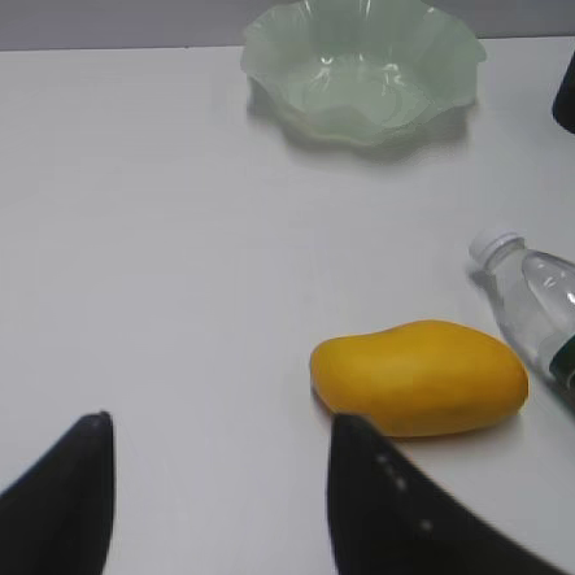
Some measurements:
Input: if the hand moves 13 centimeters straight ahead, does it still fall short of the bottle at (558, 314)
Return a boolean.
Output: True
Input: 30 centimeters forward along the gripper axis — would that still leave it short of the mango at (426, 377)? Return a boolean.
Output: False
Input: Give the lateral move that would center the gripper on the bottle at (558, 314).
Output: Right by 19.9 centimeters.
